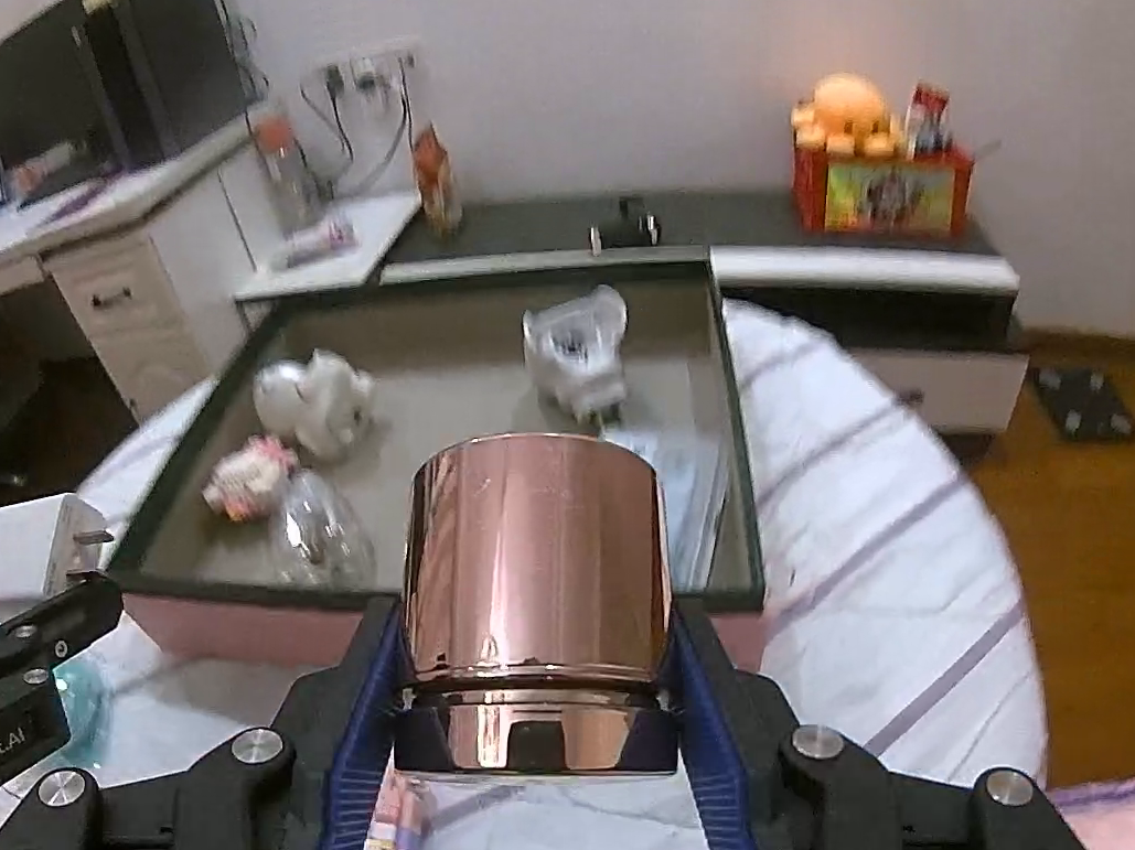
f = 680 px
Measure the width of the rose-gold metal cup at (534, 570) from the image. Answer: ~4.2 cm
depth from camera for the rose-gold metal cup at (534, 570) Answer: ~10.0 cm
